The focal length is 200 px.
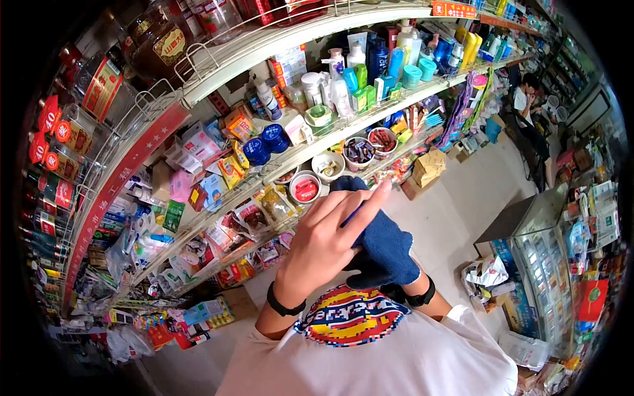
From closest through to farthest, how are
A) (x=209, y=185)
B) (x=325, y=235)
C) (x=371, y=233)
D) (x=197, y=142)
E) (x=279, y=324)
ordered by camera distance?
(x=325, y=235)
(x=371, y=233)
(x=279, y=324)
(x=197, y=142)
(x=209, y=185)

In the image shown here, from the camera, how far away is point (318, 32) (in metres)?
0.256

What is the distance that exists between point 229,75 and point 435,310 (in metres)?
0.562

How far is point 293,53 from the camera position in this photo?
1.610 feet

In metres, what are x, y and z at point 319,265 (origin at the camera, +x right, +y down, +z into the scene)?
(-0.008, 0.081, 0.253)

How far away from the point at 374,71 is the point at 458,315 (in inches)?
30.27

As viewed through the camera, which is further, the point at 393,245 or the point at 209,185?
the point at 209,185

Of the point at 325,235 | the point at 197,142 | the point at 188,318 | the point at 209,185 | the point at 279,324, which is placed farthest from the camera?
the point at 188,318

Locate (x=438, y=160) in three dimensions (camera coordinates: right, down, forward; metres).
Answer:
(0.833, -0.314, 1.306)

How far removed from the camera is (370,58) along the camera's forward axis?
58.9 centimetres

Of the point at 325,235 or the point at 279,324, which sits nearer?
the point at 325,235

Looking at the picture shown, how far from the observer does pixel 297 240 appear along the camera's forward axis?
27.2cm

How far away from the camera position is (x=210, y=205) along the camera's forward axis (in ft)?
1.958

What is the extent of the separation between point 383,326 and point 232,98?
2.561 feet

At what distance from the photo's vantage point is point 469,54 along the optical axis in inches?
22.37

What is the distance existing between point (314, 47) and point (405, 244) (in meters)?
0.702

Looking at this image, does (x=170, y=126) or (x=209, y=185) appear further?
(x=209, y=185)

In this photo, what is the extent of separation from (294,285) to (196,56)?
484mm

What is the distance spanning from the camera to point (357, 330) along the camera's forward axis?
0.916 feet

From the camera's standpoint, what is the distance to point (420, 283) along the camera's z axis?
310 millimetres

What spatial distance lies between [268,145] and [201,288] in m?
1.344

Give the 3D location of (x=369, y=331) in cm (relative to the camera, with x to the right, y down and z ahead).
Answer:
(7.0, 20.3, 26.7)

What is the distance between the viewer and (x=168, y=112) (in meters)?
0.222
